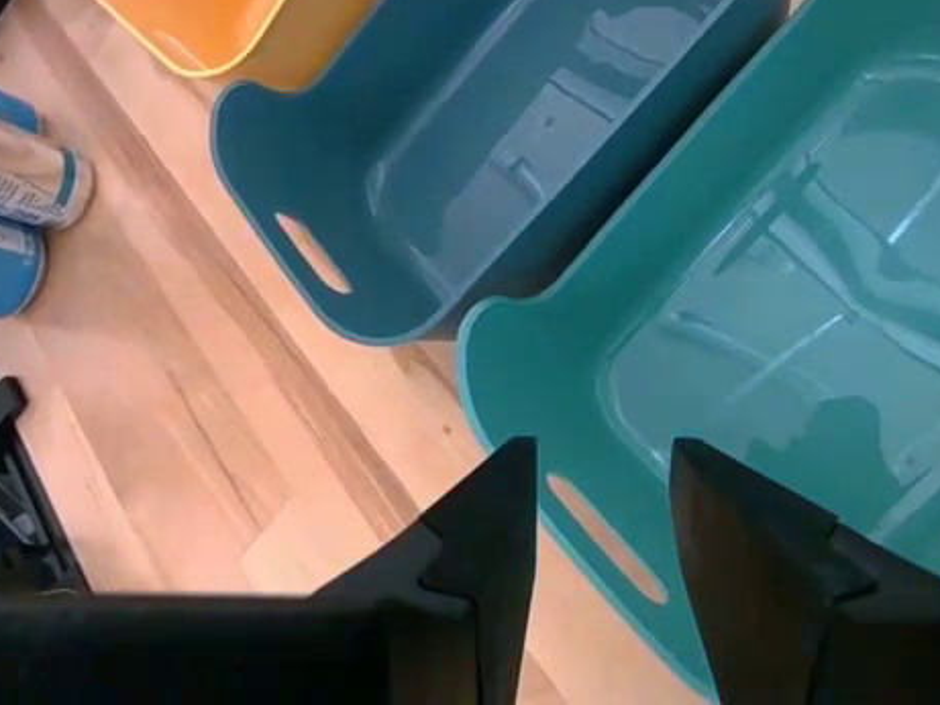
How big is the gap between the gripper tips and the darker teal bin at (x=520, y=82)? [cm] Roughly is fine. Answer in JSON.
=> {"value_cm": 23}
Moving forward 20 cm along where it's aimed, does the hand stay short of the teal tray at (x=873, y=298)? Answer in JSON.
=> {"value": false}
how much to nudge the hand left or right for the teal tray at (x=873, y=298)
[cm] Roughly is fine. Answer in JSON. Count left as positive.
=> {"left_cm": -10}
